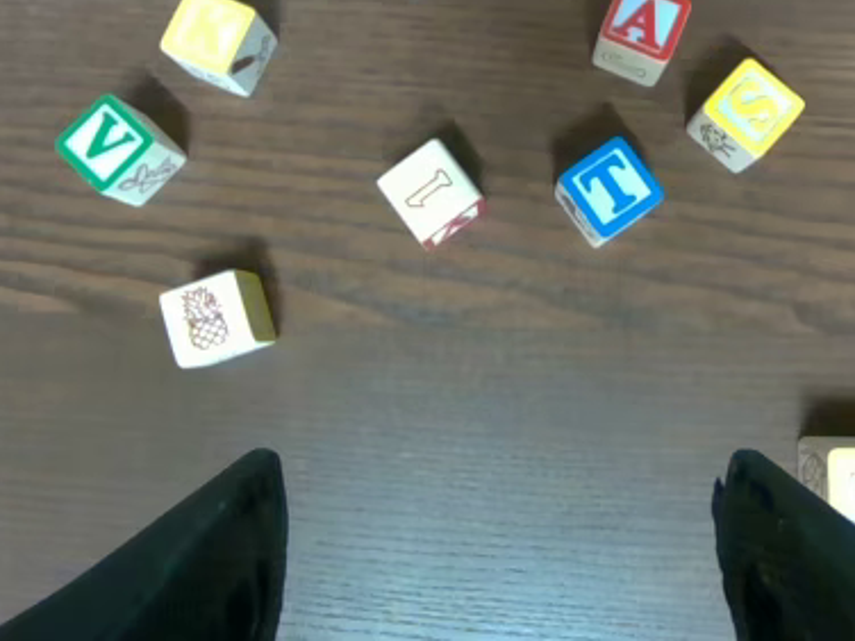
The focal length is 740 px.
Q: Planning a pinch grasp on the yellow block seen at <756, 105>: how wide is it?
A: 2.9 cm
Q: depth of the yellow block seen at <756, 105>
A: 28.8 cm
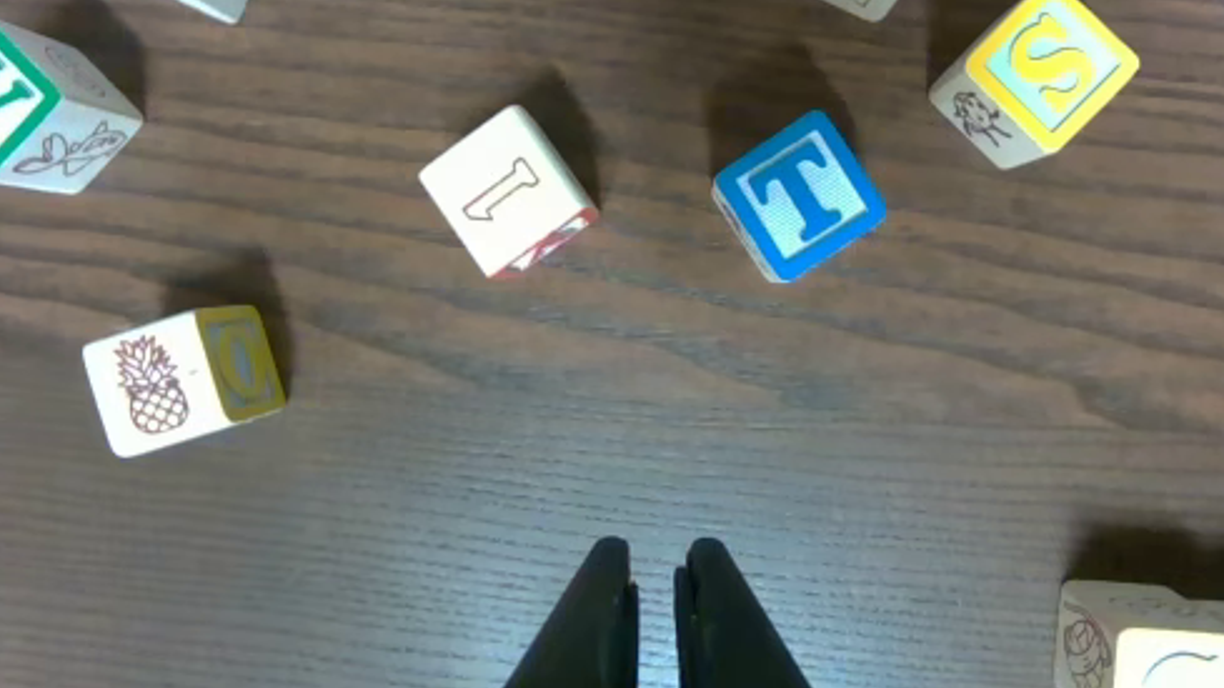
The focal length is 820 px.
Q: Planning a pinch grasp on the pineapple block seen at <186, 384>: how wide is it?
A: 2.8 cm
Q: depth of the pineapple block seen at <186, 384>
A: 19.6 cm
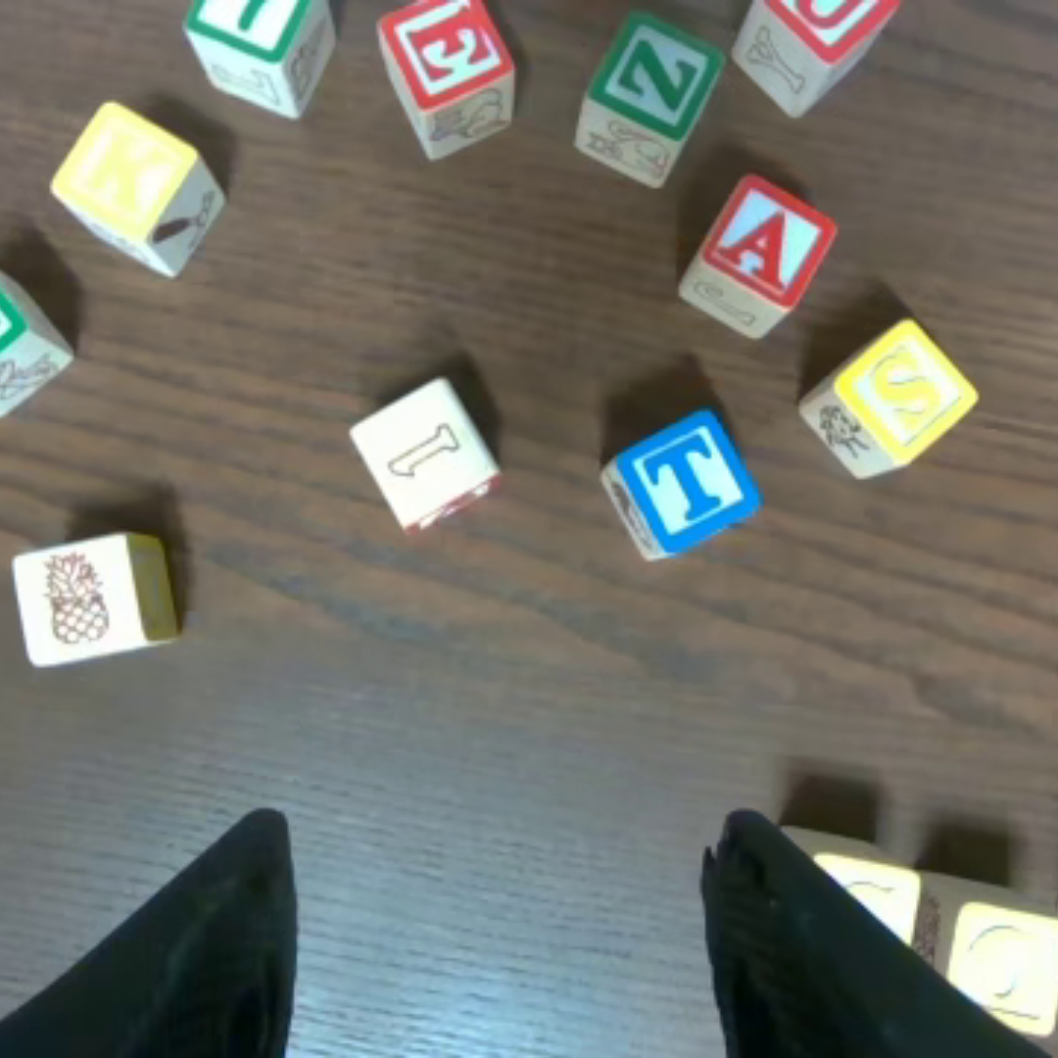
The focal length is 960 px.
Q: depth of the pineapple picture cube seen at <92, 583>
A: 24.7 cm
